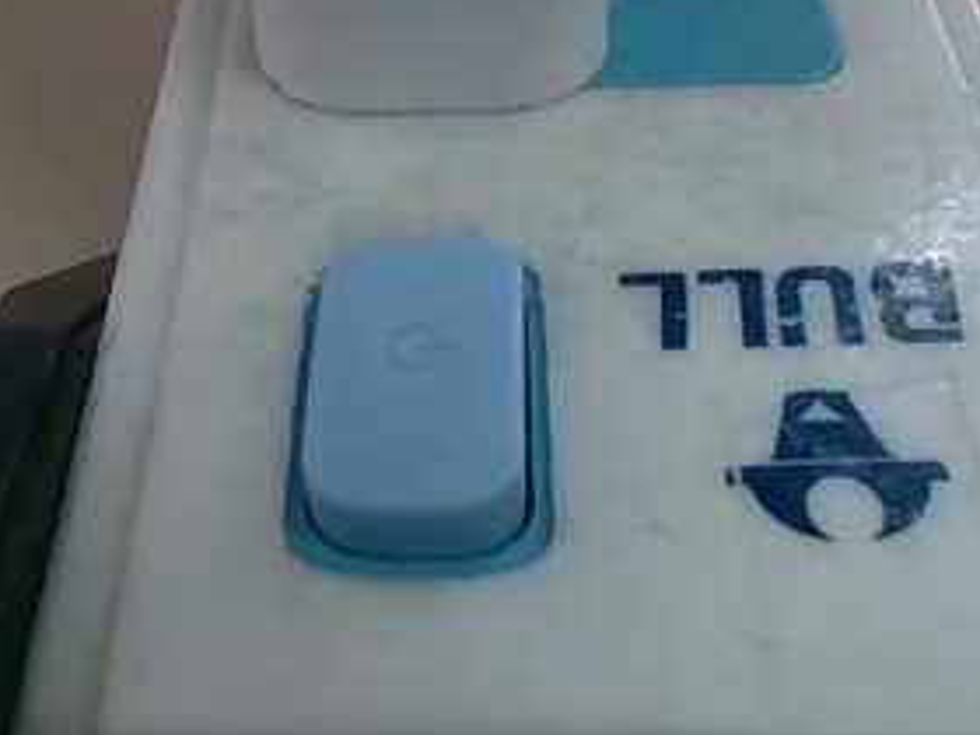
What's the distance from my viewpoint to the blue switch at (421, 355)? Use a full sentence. Seen from the camera, the blue switch at (421, 355) lies at a depth of 6.9 cm.
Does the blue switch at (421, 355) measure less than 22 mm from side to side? Yes
